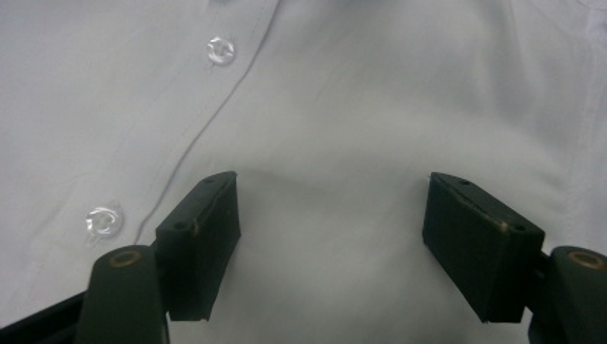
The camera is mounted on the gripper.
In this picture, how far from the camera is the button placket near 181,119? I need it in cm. It's 11.8 cm away.
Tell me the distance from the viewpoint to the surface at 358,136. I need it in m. Close to 0.115 m.
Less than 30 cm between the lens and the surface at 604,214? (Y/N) Y
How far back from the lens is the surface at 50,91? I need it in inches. Around 4.8 in.
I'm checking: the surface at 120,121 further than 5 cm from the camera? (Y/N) Y
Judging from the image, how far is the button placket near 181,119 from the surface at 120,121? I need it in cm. It comes to 2.3 cm.
